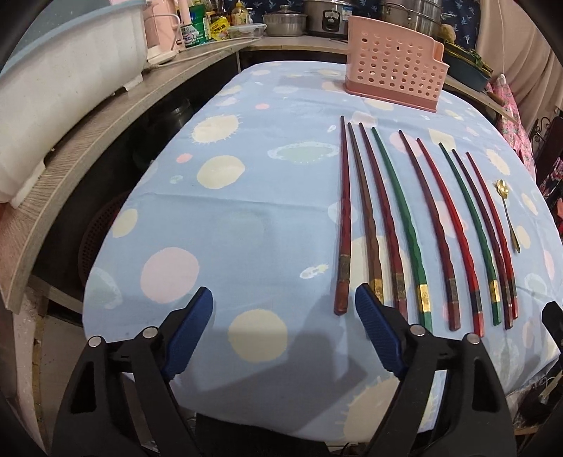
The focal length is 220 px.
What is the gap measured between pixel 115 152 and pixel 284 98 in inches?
20.18

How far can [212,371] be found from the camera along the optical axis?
105 millimetres

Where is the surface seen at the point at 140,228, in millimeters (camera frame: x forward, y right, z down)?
(166, -128, 1)

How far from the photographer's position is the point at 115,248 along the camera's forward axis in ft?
0.51

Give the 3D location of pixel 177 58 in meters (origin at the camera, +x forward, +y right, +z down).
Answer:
(0.385, -0.275, -0.446)

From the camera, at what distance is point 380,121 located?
249mm

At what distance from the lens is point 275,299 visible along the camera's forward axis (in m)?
0.13

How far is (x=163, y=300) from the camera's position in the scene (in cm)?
13.0

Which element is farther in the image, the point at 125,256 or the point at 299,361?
the point at 125,256

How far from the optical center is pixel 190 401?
0.09m

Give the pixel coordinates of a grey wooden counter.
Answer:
(87, 141)

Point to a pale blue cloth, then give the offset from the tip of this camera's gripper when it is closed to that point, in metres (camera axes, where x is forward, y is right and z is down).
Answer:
[246, 197], offset (0.049, -0.030, -0.061)

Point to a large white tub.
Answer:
(64, 70)

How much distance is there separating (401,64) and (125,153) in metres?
0.71

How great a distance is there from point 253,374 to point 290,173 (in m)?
0.16

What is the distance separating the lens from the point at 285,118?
25.1 centimetres

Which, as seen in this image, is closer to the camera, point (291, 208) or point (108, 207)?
point (291, 208)

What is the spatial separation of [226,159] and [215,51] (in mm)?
355

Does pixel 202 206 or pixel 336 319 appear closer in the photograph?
pixel 336 319

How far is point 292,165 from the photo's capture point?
200 millimetres
